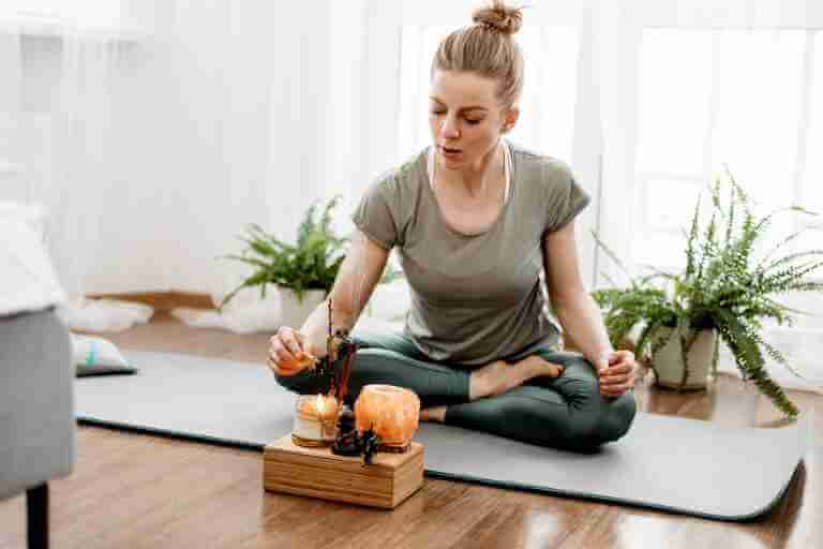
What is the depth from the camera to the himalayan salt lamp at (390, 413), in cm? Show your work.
Edges: (353, 411), (420, 411)
Real size parallel to the image plane: about 11.2 cm
Apparent size = 420 - 353 = 67 px
Focal length: about 1260 px
Distance = focal length * real size / apparent size = 1260 * 11.2 / 67 = 210.6 cm
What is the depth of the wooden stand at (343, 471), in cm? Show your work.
Edges: (262, 468), (424, 476)
Real size parallel to the image plane: about 27.0 cm
Apparent size = sqrt((424 - 262)^2 + (476 - 468)^2) = 162 px
Distance = focal length * real size / apparent size = 1260 * 27.0 / 162 = 210.0 cm
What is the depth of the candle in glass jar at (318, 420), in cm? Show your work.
Edges: (315, 394), (315, 447)
Real size parallel to the image plane: about 8.8 cm
Apparent size = 447 - 394 = 53 px
Distance = focal length * real size / apparent size = 1260 * 8.8 / 53 = 209.2 cm
